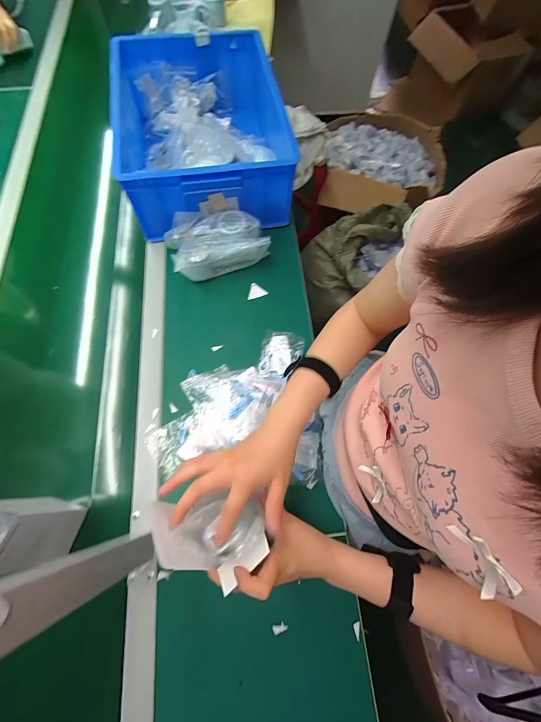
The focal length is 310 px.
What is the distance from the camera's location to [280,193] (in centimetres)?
64.0

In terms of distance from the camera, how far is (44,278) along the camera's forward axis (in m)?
0.853

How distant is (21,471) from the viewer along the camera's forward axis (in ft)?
2.387

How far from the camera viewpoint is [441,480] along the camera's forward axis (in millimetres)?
231

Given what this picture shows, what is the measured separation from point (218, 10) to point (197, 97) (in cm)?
30.6

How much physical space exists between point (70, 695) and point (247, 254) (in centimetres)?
115.6

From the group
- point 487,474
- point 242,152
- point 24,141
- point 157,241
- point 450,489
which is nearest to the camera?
point 487,474

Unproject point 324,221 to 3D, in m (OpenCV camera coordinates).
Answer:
(0.235, -0.605, 1.350)

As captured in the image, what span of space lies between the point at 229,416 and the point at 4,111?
119.6cm

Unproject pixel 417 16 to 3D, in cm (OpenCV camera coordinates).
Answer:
(84.7, -199.3, 180.3)

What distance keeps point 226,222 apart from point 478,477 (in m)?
0.618

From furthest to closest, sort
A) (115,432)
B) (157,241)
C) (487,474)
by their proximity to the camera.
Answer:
(157,241), (115,432), (487,474)

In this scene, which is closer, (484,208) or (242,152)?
(484,208)

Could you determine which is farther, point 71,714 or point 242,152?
point 71,714

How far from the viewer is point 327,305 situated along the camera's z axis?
104.7 cm

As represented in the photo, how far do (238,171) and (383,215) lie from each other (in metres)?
0.700

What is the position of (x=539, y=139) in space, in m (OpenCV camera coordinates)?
(1.197, -0.987, 1.389)

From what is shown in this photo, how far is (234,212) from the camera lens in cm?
65.5

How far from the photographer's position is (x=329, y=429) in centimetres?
48.7

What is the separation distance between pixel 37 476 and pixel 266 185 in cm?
85.5

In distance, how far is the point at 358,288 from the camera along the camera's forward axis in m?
0.976

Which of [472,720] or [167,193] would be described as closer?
[167,193]

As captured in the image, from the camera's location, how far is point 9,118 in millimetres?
966
